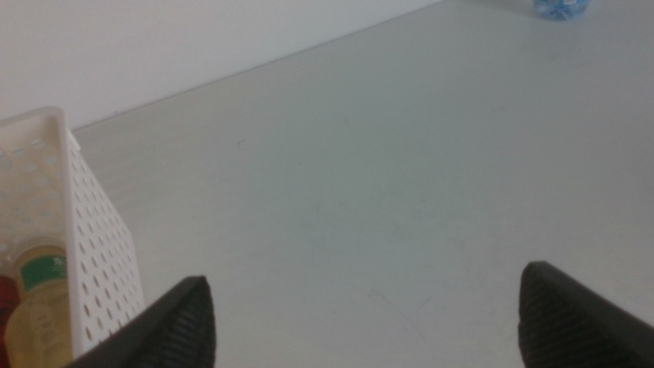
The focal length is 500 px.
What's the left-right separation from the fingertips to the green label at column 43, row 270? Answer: Around 24 centimetres left.
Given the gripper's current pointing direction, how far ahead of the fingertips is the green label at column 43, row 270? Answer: About 24 centimetres along the axis.
